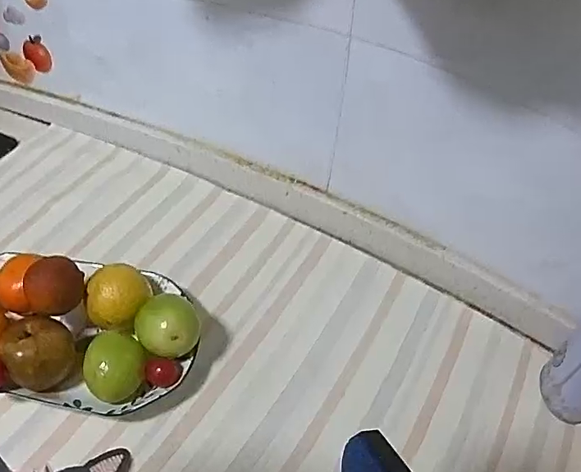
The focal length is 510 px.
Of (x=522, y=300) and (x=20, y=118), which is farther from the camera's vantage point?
(x=20, y=118)

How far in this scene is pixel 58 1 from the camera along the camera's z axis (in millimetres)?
551

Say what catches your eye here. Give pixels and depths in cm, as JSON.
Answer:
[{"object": "striped counter", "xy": [313, 393], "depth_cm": 44.7}]

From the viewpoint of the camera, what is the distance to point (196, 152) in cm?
61.2

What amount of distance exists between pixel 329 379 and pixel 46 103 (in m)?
0.56

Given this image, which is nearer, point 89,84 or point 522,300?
point 522,300

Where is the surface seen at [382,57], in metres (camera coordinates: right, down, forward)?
(0.091, -0.161, 0.439)

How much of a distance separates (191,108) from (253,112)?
0.09 meters

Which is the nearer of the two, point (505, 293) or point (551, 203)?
point (551, 203)

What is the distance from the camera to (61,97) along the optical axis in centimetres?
67.5

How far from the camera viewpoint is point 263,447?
0.40m

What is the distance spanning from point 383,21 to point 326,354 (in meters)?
0.31

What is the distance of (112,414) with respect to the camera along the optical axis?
1.300 ft

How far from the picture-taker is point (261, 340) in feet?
1.57

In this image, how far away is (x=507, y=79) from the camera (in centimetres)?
39.4

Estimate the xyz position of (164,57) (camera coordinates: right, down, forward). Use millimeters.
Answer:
(-135, -210, 551)

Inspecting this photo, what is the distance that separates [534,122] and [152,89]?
433mm

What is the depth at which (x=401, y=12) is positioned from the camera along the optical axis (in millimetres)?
403
